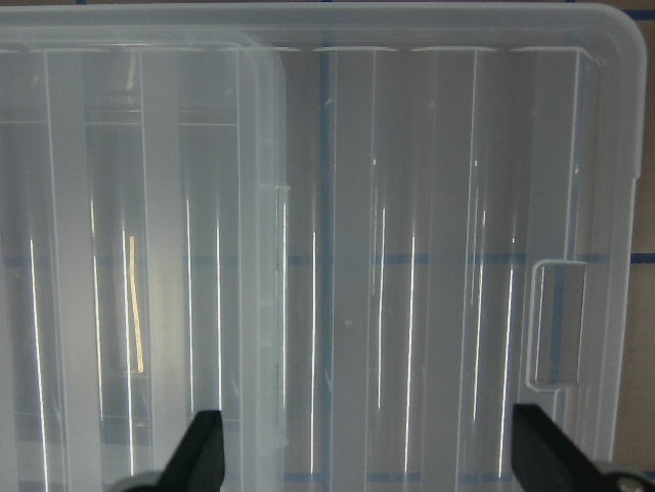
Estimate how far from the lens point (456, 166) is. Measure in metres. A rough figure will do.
0.48 metres
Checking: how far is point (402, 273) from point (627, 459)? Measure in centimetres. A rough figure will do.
32 centimetres
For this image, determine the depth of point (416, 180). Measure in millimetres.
483 millimetres
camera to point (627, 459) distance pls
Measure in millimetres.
514 millimetres
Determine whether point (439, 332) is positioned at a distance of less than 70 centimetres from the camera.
yes
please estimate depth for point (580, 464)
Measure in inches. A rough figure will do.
4 inches
